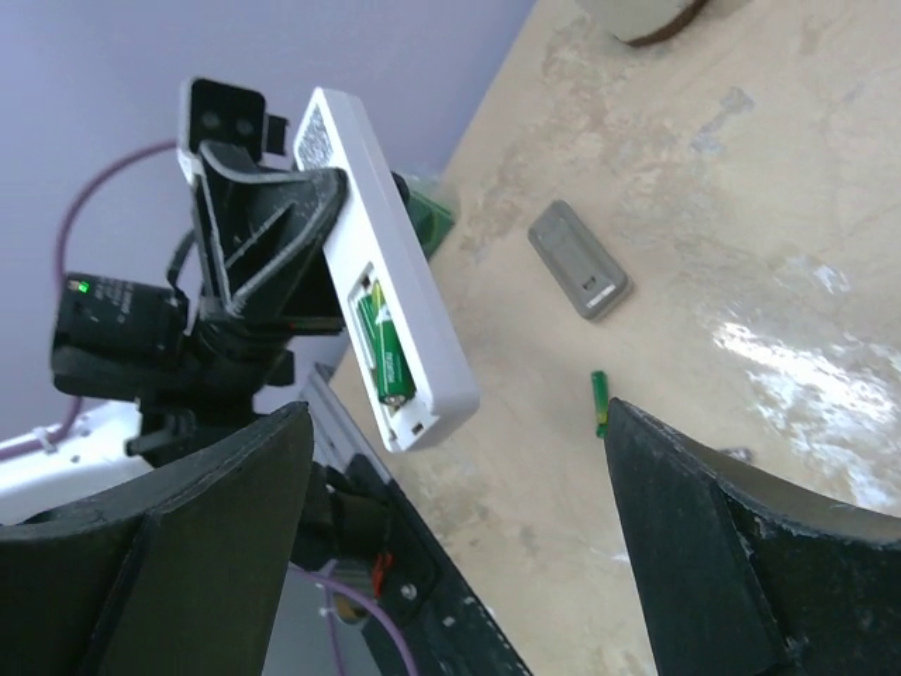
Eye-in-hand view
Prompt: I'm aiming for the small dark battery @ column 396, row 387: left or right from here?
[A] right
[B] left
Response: B

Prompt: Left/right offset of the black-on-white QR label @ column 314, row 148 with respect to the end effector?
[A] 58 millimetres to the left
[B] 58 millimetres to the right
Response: A

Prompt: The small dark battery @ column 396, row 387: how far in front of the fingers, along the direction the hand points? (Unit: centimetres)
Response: 2.0 centimetres.

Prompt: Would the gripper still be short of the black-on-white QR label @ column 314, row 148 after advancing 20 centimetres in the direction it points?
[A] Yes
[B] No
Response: B

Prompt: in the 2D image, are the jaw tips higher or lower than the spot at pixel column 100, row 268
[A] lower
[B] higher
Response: A

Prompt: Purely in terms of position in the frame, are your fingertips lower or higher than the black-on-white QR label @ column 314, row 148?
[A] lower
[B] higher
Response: A

